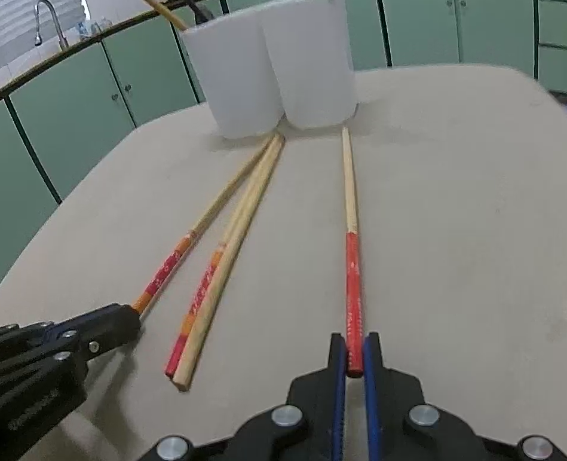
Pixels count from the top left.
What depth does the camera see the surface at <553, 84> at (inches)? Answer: 49.2 in, roughly.
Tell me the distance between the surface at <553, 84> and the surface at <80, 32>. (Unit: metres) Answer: About 2.491 m, straight-line.
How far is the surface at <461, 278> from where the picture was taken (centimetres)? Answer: About 15.2 cm.
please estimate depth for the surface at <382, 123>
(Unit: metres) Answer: Somewhere near 0.301 m.
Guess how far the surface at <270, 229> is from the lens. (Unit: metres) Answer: Maybe 0.226 m.
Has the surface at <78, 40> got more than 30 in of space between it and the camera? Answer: yes
